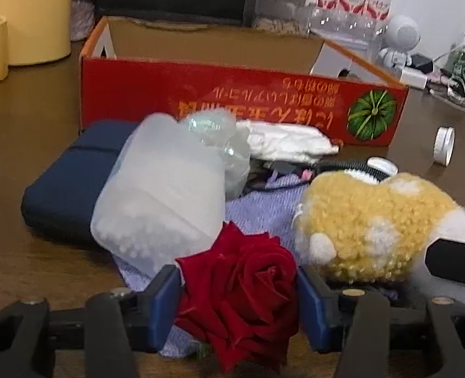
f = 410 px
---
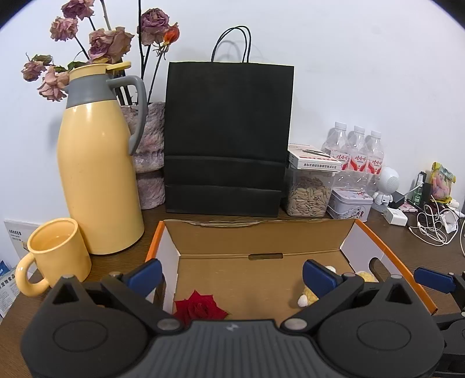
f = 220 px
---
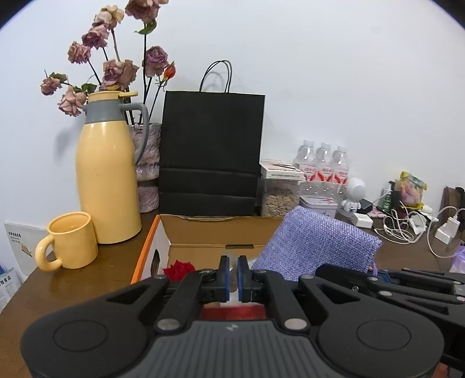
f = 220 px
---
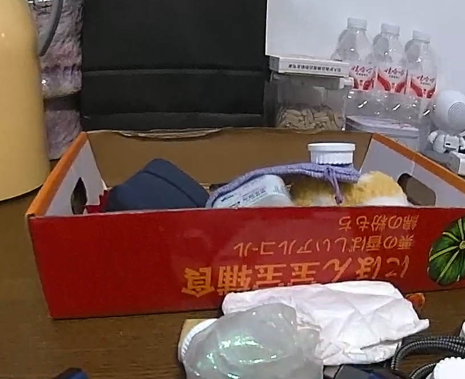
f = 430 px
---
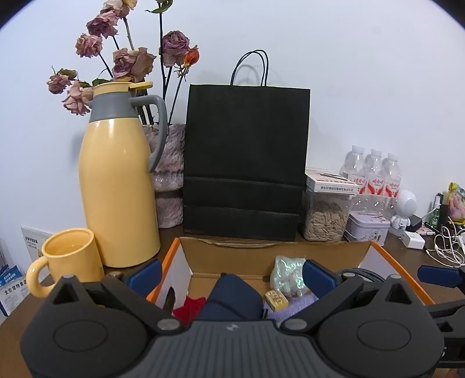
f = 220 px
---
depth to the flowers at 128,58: 28 cm
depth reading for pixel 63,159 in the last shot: 57 cm
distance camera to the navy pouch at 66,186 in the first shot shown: 23 cm
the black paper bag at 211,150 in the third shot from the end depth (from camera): 52 cm
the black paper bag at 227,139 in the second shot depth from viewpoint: 41 cm
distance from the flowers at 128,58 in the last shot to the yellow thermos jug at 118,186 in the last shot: 23 cm
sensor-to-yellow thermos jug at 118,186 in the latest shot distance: 30 cm
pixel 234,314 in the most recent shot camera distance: 21 cm
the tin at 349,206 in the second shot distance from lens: 46 cm
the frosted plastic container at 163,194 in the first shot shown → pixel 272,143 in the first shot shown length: 16 cm
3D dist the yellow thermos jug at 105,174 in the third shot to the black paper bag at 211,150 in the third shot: 26 cm
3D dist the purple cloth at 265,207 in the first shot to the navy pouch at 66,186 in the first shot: 13 cm
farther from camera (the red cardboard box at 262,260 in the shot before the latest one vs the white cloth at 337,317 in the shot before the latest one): the red cardboard box
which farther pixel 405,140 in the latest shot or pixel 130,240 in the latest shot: pixel 405,140 in the latest shot
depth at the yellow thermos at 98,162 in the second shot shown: 27 cm
